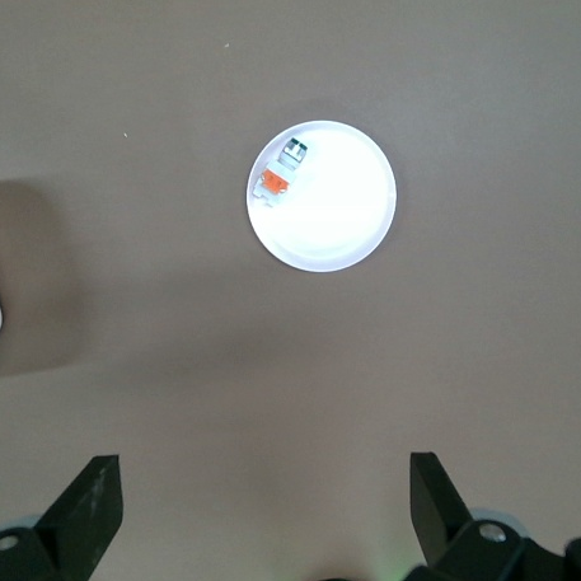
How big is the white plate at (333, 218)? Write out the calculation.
Actual size ≈ 18.6 cm
Opposite edges: (268, 249), (374, 143)
Size in the image = √((374 − 268)² + (249 − 143)²) = 150 px
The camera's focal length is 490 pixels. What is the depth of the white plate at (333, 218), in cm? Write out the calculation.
Distance from the camera = focal length × actual size / size in the image = 490 × 18.6 / 150 = 60.8 cm
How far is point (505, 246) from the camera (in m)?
0.630
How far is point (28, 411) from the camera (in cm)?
69.3
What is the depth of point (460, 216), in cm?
62.5
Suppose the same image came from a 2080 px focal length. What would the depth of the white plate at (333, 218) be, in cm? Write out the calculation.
Distance from the camera = focal length × actual size / size in the image = 2080 × 18.6 / 150 = 257.9 cm
